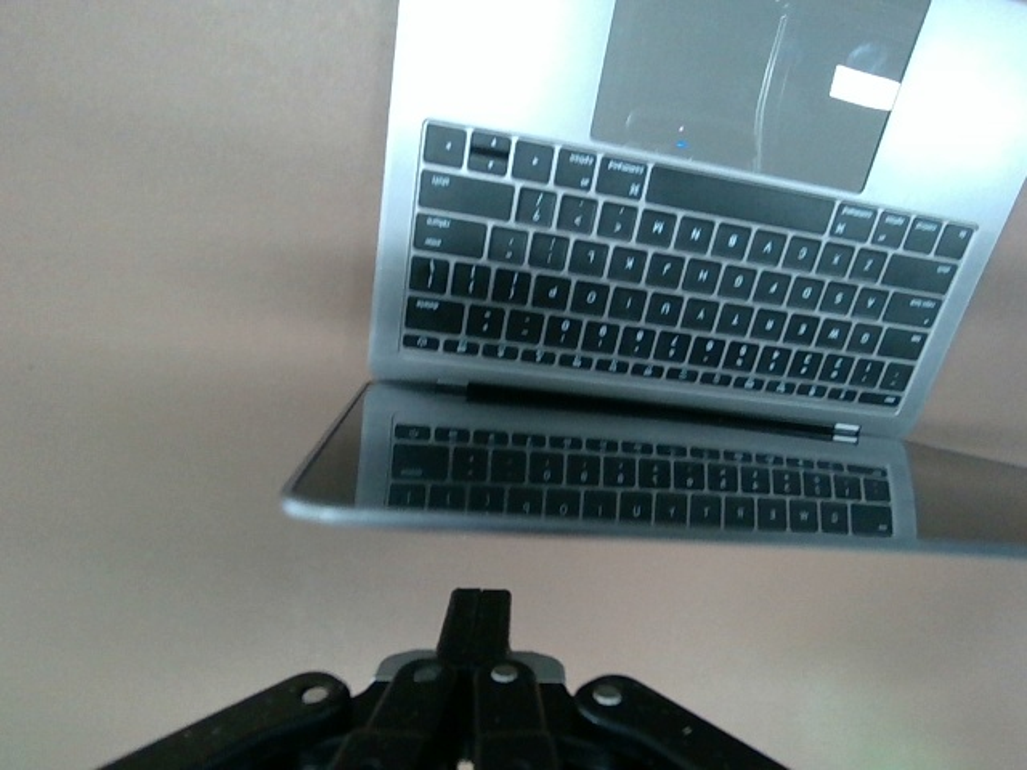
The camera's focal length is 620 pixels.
| the keyboard located at x=607, y=265 depth from viewpoint | 288 millimetres |
| the keyboard located at x=607, y=265 est. width | 101 millimetres |
